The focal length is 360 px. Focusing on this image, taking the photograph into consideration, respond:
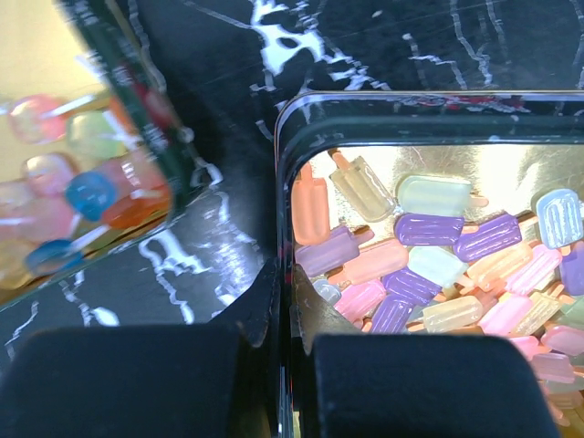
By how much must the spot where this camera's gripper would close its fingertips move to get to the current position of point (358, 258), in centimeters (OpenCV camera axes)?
(3.0, -0.3, 0.6)

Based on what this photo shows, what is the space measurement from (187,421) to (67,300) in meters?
0.198

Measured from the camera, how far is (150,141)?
12.9cm

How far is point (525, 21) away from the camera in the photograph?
6.55 inches

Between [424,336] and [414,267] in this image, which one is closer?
[424,336]

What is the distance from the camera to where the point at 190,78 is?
0.552ft

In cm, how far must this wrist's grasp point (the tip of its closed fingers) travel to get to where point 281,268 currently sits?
2.8

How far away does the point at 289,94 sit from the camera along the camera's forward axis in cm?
17.1

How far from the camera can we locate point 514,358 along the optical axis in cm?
3.3

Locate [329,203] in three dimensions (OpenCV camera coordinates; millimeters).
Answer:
(15, -8, 146)

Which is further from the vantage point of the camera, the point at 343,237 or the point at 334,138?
the point at 343,237

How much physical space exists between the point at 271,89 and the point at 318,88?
0.023m

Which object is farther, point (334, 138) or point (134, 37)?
point (134, 37)

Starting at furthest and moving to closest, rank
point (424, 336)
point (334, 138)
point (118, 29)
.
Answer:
point (118, 29)
point (334, 138)
point (424, 336)

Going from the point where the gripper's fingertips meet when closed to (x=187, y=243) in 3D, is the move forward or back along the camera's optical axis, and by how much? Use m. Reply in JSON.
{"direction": "forward", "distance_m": 0.040}

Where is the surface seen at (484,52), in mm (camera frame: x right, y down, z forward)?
(92, -82, 169)

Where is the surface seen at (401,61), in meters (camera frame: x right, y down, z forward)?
(0.052, -0.077, 0.169)

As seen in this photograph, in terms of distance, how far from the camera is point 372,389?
1.31 inches

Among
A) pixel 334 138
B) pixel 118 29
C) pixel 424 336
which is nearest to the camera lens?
pixel 424 336

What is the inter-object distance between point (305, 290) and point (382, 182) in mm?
58

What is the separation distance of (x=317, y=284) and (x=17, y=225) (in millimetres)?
145

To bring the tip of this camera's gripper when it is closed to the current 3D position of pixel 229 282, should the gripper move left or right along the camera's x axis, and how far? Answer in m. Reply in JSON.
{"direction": "left", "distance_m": 0.033}

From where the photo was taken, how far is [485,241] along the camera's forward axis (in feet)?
0.507

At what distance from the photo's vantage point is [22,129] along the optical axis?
0.541ft

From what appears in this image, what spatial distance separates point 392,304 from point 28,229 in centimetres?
17.6

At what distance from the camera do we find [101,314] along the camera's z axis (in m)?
0.198
